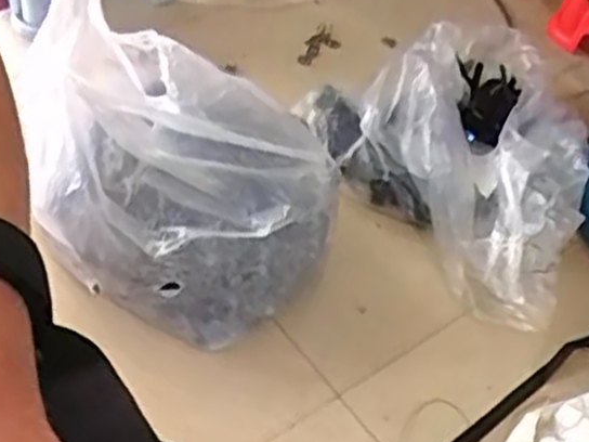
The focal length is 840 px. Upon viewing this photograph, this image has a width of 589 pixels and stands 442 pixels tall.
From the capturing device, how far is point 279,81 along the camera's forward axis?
3.851 feet

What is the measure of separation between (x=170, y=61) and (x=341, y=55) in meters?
0.395

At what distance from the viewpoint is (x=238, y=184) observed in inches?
32.65

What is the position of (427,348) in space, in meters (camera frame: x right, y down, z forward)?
(0.136, 0.130, 0.864)

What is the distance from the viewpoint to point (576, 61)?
48.25 inches

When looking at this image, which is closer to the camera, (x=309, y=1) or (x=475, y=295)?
(x=475, y=295)

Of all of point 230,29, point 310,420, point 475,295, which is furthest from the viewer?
point 230,29

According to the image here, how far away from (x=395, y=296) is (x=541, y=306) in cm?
15.7

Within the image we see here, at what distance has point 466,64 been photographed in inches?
43.44

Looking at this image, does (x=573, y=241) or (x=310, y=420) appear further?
(x=573, y=241)

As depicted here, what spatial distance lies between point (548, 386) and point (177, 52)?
1.665ft

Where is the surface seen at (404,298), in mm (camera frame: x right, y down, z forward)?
(120, 84, 915)

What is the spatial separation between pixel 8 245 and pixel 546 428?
0.582m

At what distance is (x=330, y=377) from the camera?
82.7 centimetres

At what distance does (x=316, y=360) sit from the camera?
2.753 ft

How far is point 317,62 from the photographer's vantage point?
1.171 meters

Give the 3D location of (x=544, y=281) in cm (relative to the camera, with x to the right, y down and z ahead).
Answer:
(25.6, 6.2, 85.9)

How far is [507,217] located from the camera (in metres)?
0.872

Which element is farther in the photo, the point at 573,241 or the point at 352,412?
the point at 573,241

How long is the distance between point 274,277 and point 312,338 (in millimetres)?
88

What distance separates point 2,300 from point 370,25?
1.113 m

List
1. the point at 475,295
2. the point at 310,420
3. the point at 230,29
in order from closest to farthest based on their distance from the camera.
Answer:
the point at 310,420 < the point at 475,295 < the point at 230,29

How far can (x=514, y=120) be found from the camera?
0.962 metres
